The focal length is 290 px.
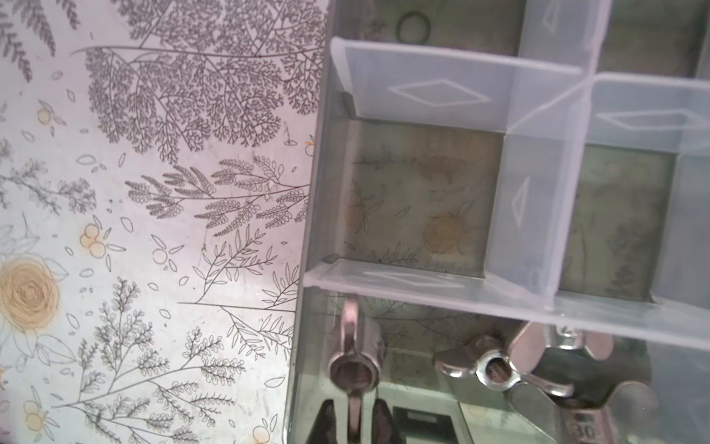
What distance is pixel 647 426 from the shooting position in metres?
0.12

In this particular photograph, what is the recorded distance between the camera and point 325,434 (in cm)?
7.3

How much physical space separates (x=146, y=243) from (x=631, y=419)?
0.24m

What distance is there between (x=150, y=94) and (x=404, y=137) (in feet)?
0.44

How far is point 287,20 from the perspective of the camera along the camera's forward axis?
15.1 cm

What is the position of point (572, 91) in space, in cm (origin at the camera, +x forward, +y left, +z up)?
(8.5, -6.1, 3.4)

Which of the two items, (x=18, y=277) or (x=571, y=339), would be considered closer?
(x=571, y=339)

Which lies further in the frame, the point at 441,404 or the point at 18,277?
the point at 18,277

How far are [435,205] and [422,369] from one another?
0.08m

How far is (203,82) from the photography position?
0.510ft

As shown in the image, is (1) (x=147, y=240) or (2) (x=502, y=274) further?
(1) (x=147, y=240)

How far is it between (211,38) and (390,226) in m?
0.13

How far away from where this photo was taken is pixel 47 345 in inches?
6.46

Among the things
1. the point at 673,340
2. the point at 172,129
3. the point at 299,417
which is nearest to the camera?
the point at 673,340

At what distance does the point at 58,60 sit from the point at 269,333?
17.7cm

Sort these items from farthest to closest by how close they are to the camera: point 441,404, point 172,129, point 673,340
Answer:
point 172,129, point 441,404, point 673,340

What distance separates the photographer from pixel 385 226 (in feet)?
0.47

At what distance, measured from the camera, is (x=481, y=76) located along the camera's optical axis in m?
0.09

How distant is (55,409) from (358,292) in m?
0.21

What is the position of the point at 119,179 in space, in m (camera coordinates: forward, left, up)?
(0.160, 0.126, 0.021)

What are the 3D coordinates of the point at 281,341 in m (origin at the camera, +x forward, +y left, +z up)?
(0.150, 0.039, -0.059)

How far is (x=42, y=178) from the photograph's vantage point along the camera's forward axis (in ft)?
0.54

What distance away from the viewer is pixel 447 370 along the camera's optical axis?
122 mm
